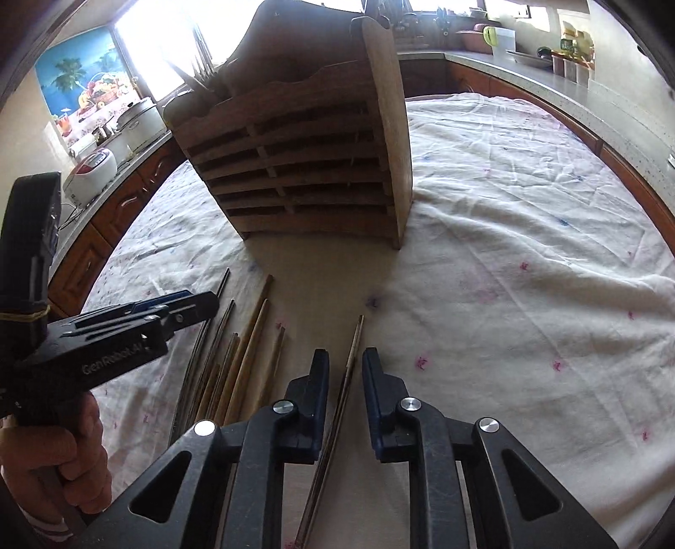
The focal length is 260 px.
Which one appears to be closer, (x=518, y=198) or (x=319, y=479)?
(x=319, y=479)

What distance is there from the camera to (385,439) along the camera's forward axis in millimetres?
66

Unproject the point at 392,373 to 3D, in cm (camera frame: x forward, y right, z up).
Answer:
(12.0, 2.4, -4.0)

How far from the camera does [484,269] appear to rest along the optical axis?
0.137 m

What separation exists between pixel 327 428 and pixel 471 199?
181 mm

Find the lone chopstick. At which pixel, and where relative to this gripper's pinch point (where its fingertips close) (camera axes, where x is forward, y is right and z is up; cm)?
[350, 372], offset (-0.5, 0.3, -0.4)

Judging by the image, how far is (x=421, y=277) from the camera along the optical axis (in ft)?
0.481

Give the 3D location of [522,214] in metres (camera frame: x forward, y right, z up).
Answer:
(0.151, 0.132, 0.055)

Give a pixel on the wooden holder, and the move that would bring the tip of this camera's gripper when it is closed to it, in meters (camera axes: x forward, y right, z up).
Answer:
[312, 161], offset (0.000, -0.018, 0.107)

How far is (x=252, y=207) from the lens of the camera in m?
0.185

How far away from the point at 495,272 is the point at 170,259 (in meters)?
0.293

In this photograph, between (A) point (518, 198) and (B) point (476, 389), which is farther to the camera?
(A) point (518, 198)

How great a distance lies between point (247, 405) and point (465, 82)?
1036 mm

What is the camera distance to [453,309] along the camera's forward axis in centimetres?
13.0

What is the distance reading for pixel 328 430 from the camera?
0.361 ft

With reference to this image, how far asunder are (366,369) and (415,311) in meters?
0.048

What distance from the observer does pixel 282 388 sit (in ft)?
0.418

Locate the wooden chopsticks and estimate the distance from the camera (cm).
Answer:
(249, 351), 14.2 cm

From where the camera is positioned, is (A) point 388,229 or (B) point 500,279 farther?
(A) point 388,229

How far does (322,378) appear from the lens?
9.5cm
